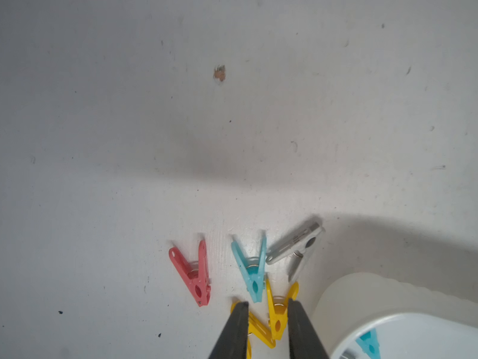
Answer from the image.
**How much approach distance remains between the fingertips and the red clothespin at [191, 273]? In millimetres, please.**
approx. 69 millimeters

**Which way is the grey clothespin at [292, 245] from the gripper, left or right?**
right

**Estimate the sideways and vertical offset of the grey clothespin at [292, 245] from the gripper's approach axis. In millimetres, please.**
right 35 millimeters / down 35 millimeters

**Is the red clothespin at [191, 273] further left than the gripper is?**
yep

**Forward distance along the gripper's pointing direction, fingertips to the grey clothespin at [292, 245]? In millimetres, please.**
approx. 76 millimeters

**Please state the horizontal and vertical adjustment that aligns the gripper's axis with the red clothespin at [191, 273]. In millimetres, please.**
left 56 millimeters / down 60 millimeters

